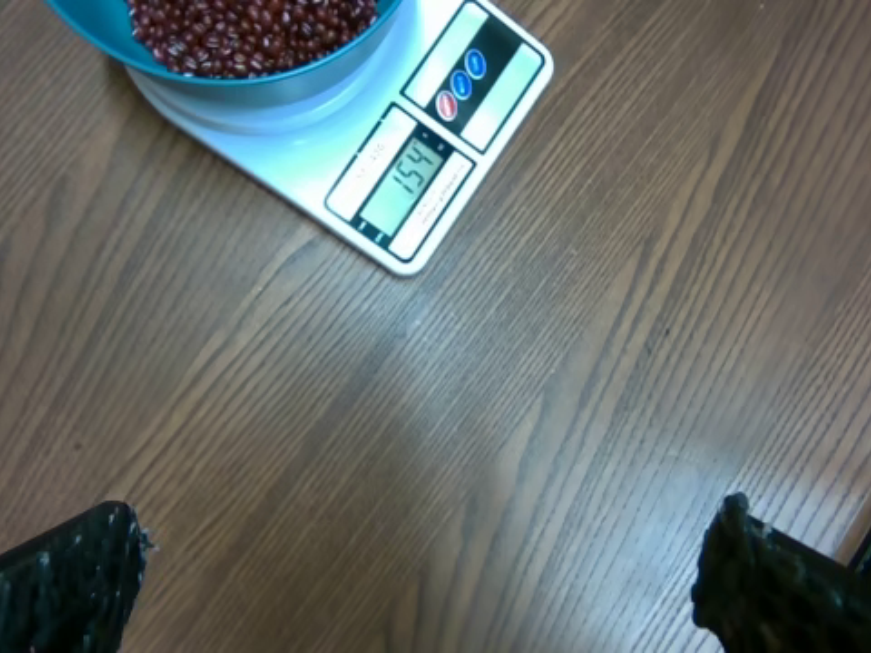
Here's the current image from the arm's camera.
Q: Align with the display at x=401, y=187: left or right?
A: Left.
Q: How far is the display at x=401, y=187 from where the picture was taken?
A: About 31.2 centimetres.
